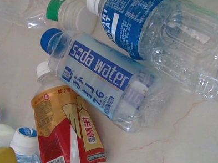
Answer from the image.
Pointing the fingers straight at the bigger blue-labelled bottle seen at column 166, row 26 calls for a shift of 3.2 cm right and 3.6 cm up.
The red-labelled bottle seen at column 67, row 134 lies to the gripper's left.
